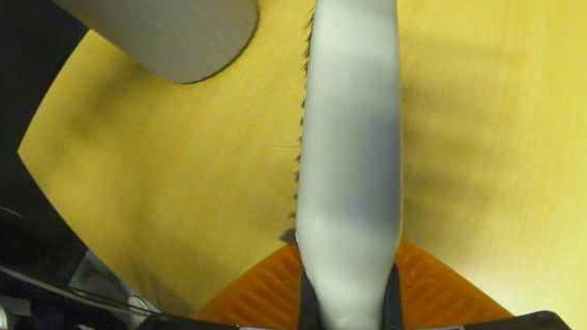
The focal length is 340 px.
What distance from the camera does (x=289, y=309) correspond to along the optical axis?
3.85 inches

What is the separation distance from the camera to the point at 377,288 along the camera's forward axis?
0.331 ft

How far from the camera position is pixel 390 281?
0.105m

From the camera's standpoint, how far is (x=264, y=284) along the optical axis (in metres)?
0.113

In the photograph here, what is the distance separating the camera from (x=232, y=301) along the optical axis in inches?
4.05

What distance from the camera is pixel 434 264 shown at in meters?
0.114

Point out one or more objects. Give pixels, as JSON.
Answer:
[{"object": "small broom", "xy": [351, 136]}]

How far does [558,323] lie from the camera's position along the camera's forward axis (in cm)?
6.1

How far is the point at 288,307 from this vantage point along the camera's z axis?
0.099 meters
